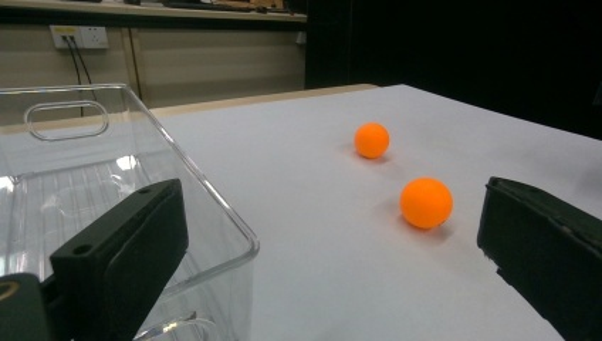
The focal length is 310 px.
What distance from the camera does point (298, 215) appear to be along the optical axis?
0.253 m

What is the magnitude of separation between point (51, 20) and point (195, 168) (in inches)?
55.53

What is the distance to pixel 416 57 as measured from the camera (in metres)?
1.082

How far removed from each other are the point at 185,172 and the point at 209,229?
0.034m

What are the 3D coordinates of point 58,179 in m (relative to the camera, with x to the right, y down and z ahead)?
(-0.209, 0.008, 0.263)

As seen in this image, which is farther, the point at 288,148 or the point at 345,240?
the point at 288,148

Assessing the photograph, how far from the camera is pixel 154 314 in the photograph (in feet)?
0.284

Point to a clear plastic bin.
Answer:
(85, 176)

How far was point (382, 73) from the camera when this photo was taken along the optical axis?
1232mm

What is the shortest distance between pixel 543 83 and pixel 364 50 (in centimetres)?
68.5

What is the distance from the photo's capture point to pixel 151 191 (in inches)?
3.06

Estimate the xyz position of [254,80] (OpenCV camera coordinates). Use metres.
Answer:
(-0.265, -0.514, 1.753)

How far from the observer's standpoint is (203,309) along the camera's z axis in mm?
105

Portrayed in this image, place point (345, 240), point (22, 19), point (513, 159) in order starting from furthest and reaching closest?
point (22, 19)
point (513, 159)
point (345, 240)

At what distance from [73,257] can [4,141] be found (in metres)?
0.283

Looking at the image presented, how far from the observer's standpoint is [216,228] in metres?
0.144

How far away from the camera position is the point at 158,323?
9.3 cm

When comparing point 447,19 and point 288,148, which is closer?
point 288,148
